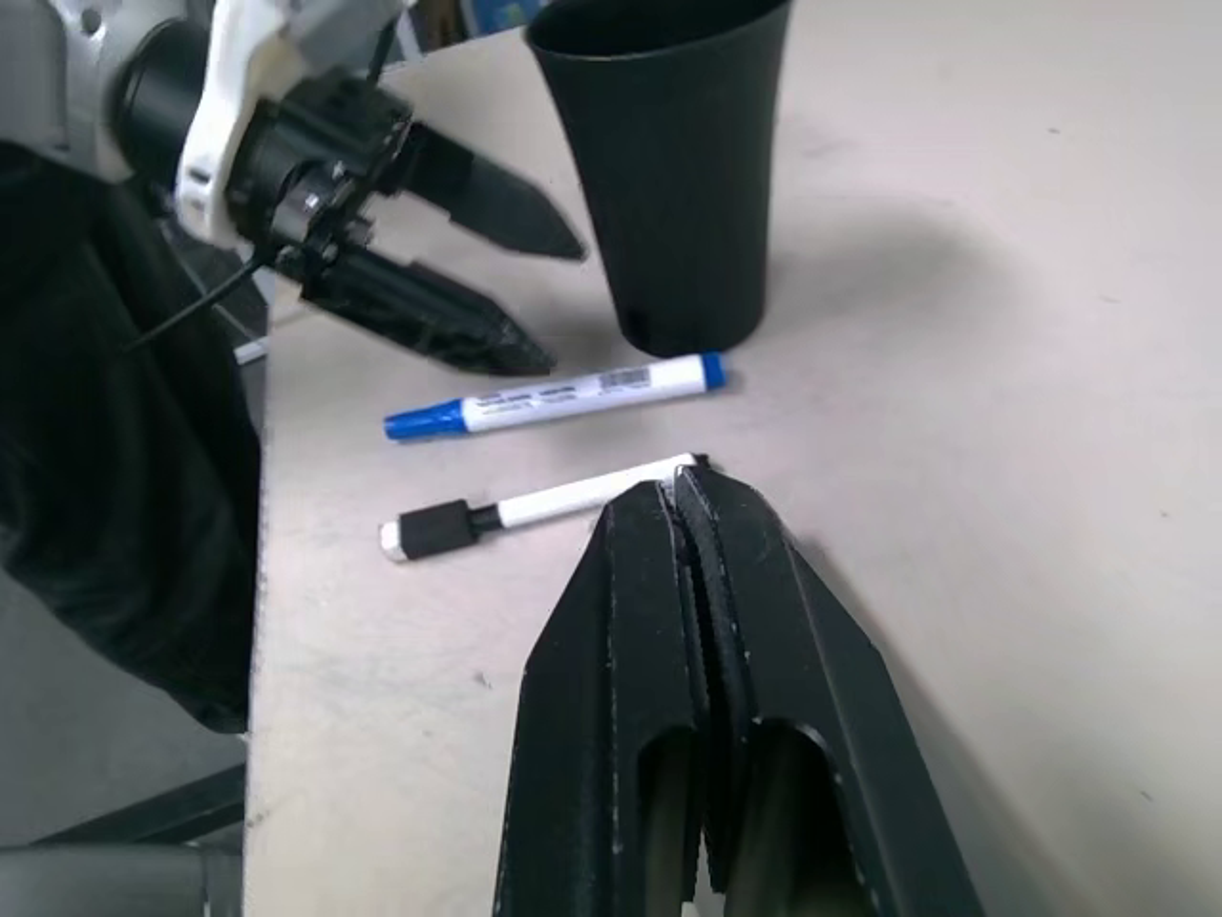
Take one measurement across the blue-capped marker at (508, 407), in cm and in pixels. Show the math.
Physical span ≈ 12.8 cm
Edge pixels: (387, 430), (723, 369)
Span in pixels = √((723 - 387)² + (430 - 369)²) = 341 px
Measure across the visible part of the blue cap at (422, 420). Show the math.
Physical span ≈ 3.1 cm
Edge pixels: (384, 425), (462, 416)
Span in pixels = √((462 - 384)² + (425 - 416)²) = 79 px
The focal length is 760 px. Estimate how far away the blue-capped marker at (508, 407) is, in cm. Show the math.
Distance from the camera = focal length · physical span / span in pixels = 760 · 12.8 / 341 = 28.5 cm
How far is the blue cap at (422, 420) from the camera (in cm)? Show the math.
Distance from the camera = focal length · physical span / span in pixels = 760 · 3.1 / 79 = 29.8 cm
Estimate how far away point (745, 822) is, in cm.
6.2
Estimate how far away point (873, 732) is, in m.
0.061
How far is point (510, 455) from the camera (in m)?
0.276
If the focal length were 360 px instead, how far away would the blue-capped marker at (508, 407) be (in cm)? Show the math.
Distance from the camera = focal length · physical span / span in pixels = 360 · 12.8 / 341 = 13.5 cm
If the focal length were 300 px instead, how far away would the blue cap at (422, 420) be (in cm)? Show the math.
Distance from the camera = focal length · physical span / span in pixels = 300 · 3.1 / 79 = 11.8 cm
